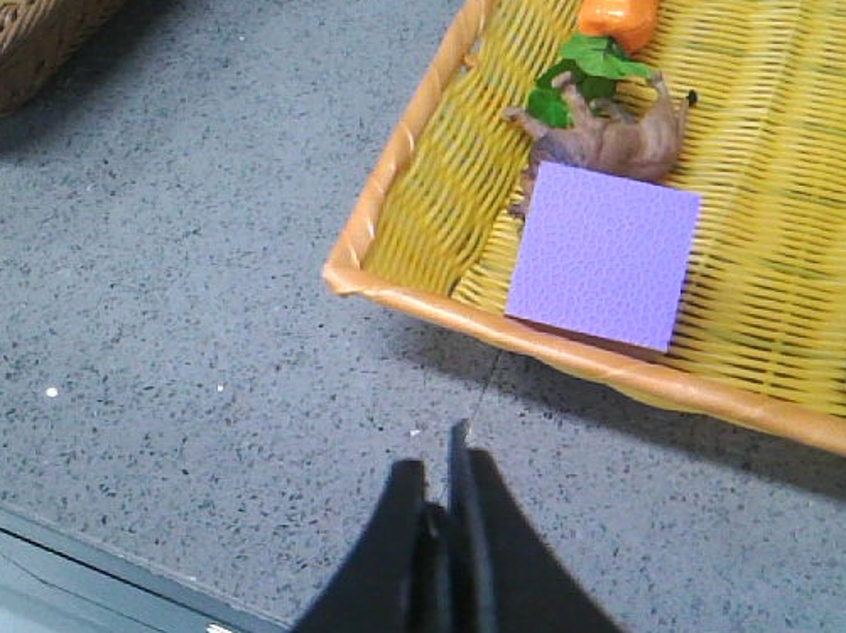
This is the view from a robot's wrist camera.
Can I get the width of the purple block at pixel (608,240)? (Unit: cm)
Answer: 5.9
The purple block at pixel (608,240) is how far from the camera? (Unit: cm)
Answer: 30.2
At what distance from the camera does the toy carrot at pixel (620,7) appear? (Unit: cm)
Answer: 42.4
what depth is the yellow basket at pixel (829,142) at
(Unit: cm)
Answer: 41.8
